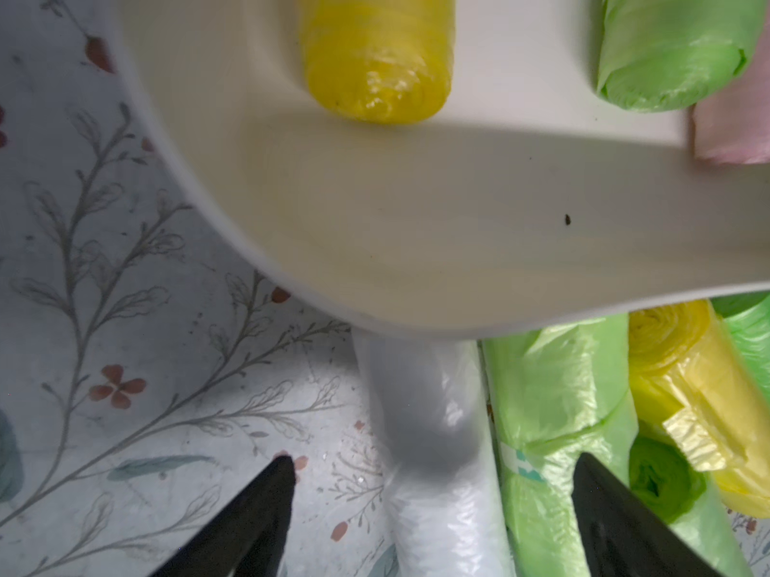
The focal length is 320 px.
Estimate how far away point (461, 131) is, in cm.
13.1
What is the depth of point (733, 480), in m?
0.157
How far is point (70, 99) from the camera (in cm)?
9.5
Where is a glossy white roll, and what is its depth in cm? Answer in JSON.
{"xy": [423, 379], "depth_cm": 9.5}
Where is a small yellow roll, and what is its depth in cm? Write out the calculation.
Location: (378, 46)
Opposite edges: (304, 61), (452, 61)
Span in the image = 452 - 304 = 148 px
Physical span: about 4.0 cm
Distance = focal length * physical span / span in the image = 320 * 4.0 / 148 = 8.6 cm
